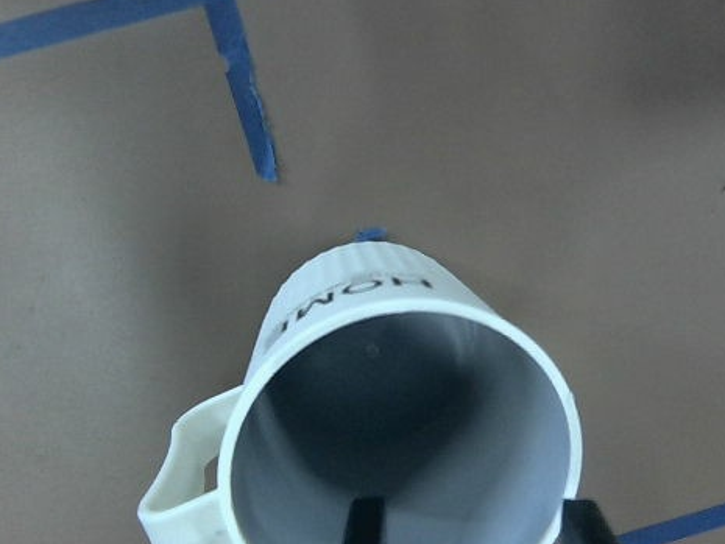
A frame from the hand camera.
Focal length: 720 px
Q: How far back from the lens is the spot at (206, 267)? Roughly is fine. Tell me briefly.
A: The depth of the spot at (206, 267) is 25 cm.
Q: The spot at (144, 176) — depth? Roughly is fine. Use a full sentence.
A: The spot at (144, 176) lies at roughly 24 cm from the camera.
Q: Which one is closer up, the spot at (236, 441) or the spot at (518, 30)? Use a full sentence.
A: Depth-wise, of the spot at (236, 441) and the spot at (518, 30), the nearer is the spot at (236, 441).
